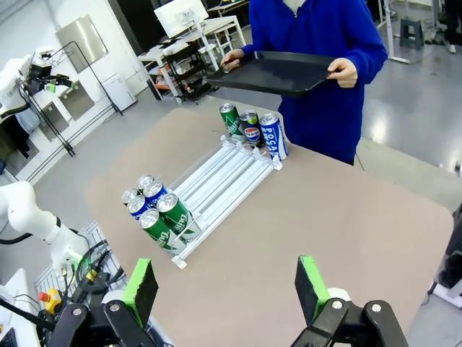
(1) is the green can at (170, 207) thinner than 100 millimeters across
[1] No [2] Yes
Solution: 2
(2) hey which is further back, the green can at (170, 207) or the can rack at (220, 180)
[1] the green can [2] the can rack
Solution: 2
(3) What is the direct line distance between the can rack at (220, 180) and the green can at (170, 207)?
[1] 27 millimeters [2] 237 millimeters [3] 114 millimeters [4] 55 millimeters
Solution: 2
